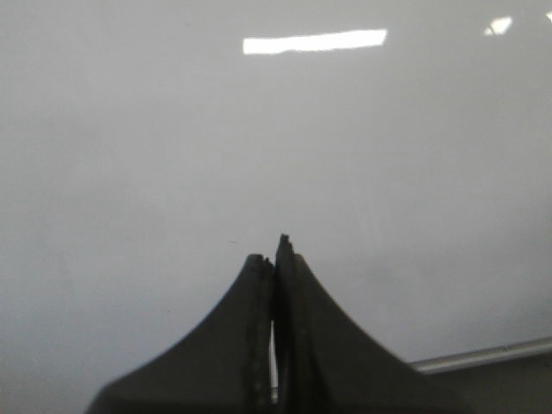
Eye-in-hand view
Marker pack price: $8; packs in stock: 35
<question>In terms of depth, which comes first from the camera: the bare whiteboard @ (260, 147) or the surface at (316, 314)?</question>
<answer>From the camera's viewpoint, the closer of the bare whiteboard @ (260, 147) and the surface at (316, 314) is the surface at (316, 314).</answer>
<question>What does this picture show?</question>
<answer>A dark, pointed gripper is in front of a plain, pale, glossy surface with bright light reflections near the top.</answer>
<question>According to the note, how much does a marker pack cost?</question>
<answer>$8</answer>
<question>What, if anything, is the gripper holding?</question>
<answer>The gripper doesn't appear to be holding anything.</answer>
